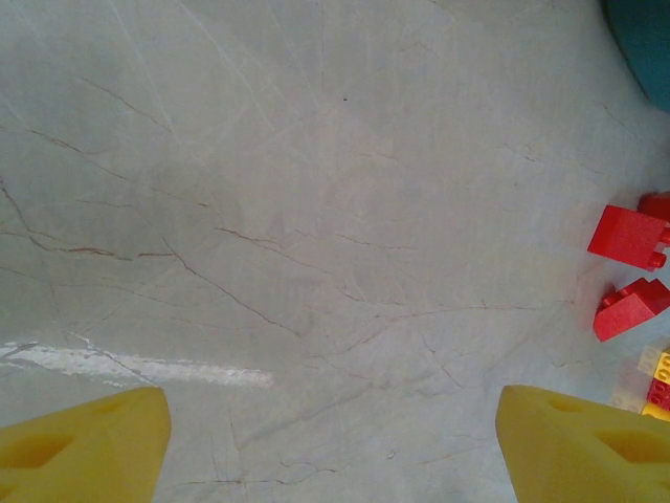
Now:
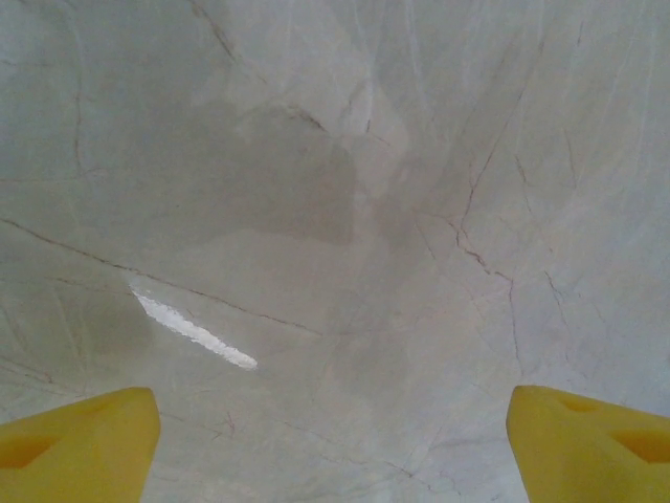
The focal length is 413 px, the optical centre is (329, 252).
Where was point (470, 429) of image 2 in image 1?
[278, 410]
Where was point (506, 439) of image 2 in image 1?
[345, 400]
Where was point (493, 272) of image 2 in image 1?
[135, 256]
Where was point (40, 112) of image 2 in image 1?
out of view
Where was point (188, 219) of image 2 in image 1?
out of view
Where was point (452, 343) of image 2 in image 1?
[151, 343]
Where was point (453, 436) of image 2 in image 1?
[261, 425]
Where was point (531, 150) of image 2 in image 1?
[52, 117]
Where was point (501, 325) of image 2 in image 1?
[210, 301]
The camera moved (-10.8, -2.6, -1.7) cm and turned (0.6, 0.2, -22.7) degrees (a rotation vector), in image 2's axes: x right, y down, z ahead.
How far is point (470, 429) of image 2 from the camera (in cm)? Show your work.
In image 1: (278, 410)
Lens distortion: small
Corrected for the turn = (278, 410) rotated by (-0.6, -0.2, 22.7) degrees = (218, 383)
Parallax in x = 218 - 470 = -252 px
Pixels from centre = 218 - 329 = -111 px
Depth = (focal length · move right - pixels from centre · move ahead) / parallax = (413 · (-10.8) - (-111) · (-1.7)) / (-252) = (-4460.4 - 188.7) / (-252) = -4649.1 / (-252) = 18.4 cm
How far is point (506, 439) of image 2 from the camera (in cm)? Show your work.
In image 1: (345, 400)
Lens distortion: small
Corrected for the turn = (345, 400) rotated by (-0.6, -0.2, 22.7) degrees = (284, 399)
Parallax in x = 284 - 506 = -222 px
Pixels from centre = 284 - 329 = -45 px
Depth = (focal length · move right - pixels from centre · move ahead) / parallax = (413 · (-10.8) - (-45) · (-1.7)) / (-222) = (-4460.4 - 76.5) / (-222) = -4536.9 / (-222) = 20.4 cm
